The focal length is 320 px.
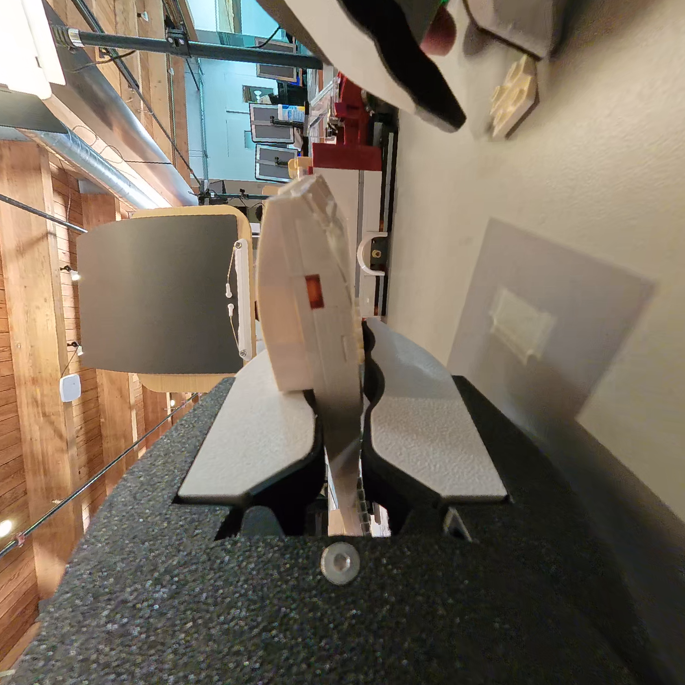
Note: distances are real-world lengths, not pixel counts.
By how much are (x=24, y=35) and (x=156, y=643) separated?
919mm

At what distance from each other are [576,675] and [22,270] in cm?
411.7

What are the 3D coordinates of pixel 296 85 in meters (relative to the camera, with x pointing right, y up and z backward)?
(-0.431, 2.417, -3.045)

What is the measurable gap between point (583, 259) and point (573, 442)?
0.050 m

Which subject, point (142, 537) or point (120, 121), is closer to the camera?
point (142, 537)

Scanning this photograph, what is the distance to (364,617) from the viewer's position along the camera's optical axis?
1.70 inches

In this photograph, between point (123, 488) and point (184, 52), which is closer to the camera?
point (123, 488)

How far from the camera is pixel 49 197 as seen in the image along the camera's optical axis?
3.004 metres

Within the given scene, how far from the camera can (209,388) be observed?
0.601m

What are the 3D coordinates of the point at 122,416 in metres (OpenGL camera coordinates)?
(-2.921, -0.993, -4.223)

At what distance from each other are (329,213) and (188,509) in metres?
0.071

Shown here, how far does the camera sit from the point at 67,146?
265.1 centimetres

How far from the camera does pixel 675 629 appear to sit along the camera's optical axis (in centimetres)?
6.4

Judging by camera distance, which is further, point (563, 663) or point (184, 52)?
point (184, 52)

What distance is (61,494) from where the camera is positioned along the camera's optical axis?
3037mm

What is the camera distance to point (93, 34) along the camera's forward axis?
23.51 inches

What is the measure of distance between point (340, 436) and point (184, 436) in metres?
0.042

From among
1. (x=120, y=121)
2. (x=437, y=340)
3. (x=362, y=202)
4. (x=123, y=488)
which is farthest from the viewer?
(x=120, y=121)

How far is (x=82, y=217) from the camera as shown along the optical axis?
13.040 feet

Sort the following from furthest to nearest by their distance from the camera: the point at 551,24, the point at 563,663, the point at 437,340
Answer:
the point at 437,340
the point at 551,24
the point at 563,663

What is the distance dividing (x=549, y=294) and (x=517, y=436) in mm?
47

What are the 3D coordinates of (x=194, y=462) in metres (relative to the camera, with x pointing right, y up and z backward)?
(-0.032, -0.027, -0.069)

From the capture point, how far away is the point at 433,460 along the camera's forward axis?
69mm
